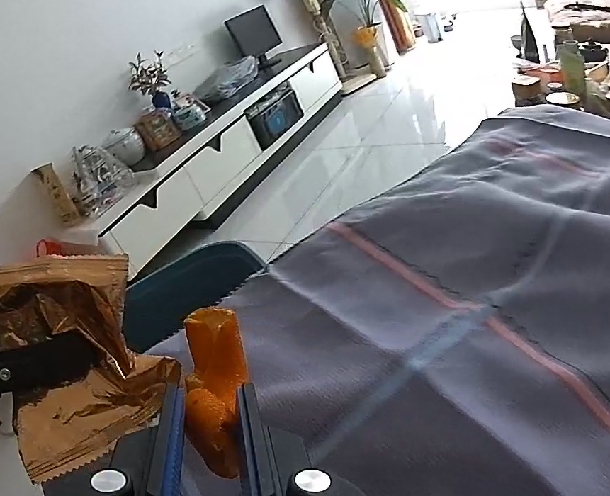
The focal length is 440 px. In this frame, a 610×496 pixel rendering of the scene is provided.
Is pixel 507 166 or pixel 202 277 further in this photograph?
pixel 202 277

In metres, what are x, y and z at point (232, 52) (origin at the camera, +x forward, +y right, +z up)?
(2.386, -0.380, 1.164)

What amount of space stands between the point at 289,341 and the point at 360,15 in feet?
10.295

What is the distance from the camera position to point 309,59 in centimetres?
243.4

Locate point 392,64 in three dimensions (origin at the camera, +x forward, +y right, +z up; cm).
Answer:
(304.6, 71.2, 137.1)

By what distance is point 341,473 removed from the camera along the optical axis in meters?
0.143

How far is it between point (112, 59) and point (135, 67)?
11.9 cm

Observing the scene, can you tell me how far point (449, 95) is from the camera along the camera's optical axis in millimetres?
2320

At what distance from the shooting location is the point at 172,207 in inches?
66.89

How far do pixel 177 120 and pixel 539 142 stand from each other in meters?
1.823

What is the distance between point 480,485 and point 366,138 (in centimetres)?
216.5

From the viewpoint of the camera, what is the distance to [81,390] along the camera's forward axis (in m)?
0.165

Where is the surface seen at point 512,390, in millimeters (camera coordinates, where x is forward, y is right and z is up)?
(146, 81, -50)

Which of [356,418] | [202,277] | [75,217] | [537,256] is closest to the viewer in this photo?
[356,418]

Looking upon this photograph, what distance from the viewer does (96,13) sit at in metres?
1.674

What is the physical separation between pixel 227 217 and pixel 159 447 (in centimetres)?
188.6

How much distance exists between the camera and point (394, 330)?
188mm

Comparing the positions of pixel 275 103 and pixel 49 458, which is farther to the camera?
pixel 275 103

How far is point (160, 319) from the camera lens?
0.443 metres

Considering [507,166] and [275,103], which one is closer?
[507,166]

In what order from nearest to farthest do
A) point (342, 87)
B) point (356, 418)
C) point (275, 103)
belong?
1. point (356, 418)
2. point (275, 103)
3. point (342, 87)

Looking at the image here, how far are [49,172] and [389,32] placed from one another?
8.669 ft

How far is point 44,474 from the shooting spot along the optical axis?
0.137 metres
